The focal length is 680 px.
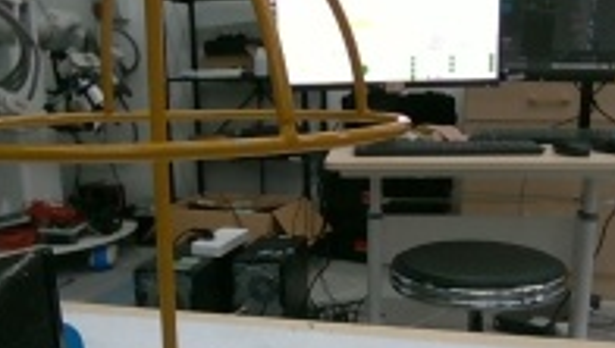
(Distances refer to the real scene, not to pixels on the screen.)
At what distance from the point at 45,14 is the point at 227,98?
3.058 feet

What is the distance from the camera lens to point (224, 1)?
3438 millimetres

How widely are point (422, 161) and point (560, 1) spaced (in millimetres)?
637

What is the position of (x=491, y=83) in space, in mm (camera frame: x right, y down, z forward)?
(471, -231, 1794)

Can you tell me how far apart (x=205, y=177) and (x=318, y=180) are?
2.363 ft

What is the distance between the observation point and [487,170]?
1.470m

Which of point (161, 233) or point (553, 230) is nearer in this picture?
point (161, 233)

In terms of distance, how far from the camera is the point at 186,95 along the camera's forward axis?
11.706 feet

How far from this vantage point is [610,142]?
1.585 metres

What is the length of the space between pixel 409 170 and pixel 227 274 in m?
0.640

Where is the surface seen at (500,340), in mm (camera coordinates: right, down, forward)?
(150, 130, 523)

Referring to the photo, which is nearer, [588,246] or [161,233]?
[161,233]

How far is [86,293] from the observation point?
2.619 metres

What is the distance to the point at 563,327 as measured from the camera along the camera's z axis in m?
2.091

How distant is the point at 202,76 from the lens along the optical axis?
10.527 feet

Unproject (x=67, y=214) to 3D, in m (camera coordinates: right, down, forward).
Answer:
(-1.036, 0.178, 2.919)

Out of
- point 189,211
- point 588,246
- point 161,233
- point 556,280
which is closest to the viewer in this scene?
point 161,233

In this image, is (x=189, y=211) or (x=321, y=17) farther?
(x=189, y=211)

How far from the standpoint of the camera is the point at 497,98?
2.507 meters

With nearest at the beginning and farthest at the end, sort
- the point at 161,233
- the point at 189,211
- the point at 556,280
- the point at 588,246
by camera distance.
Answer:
the point at 161,233 < the point at 556,280 < the point at 588,246 < the point at 189,211

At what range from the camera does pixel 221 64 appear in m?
3.308

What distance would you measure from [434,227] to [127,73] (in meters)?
2.231

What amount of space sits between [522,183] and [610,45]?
0.819 metres
